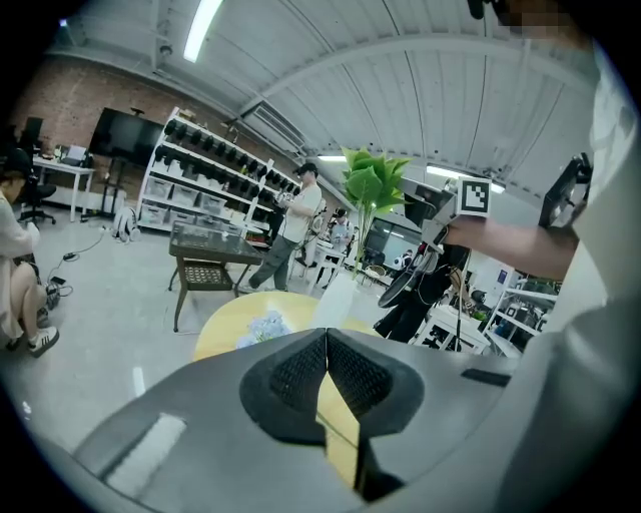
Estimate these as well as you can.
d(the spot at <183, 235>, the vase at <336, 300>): 108.8 cm
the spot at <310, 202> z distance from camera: 154.3 cm
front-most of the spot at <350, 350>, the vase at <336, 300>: the spot at <350, 350>
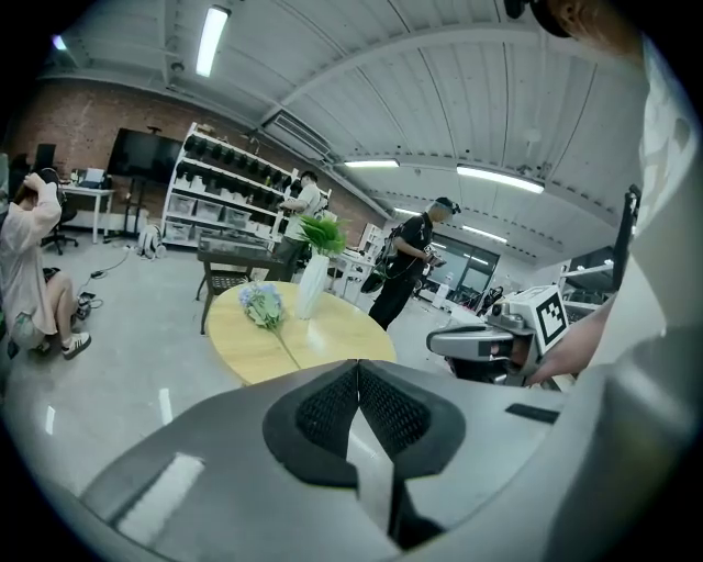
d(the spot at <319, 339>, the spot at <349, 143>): 373.6 cm
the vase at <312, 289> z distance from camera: 48.1 cm
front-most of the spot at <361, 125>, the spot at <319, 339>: the spot at <319, 339>
